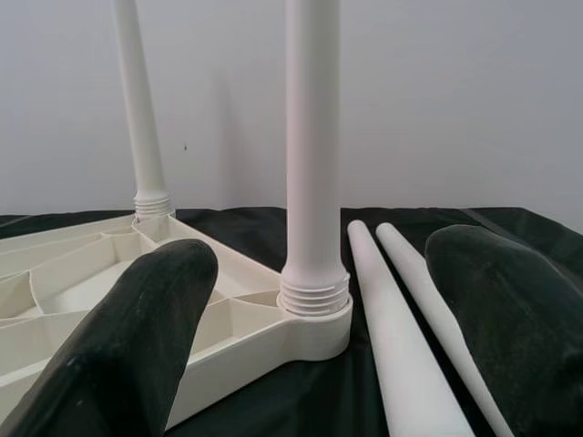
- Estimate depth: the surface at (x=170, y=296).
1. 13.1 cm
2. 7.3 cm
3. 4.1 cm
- 2. 7.3 cm
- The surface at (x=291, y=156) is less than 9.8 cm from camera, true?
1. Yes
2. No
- 2. No
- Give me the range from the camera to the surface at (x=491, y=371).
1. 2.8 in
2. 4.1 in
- 1. 2.8 in
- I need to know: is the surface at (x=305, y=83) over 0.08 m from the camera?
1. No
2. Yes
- 2. Yes
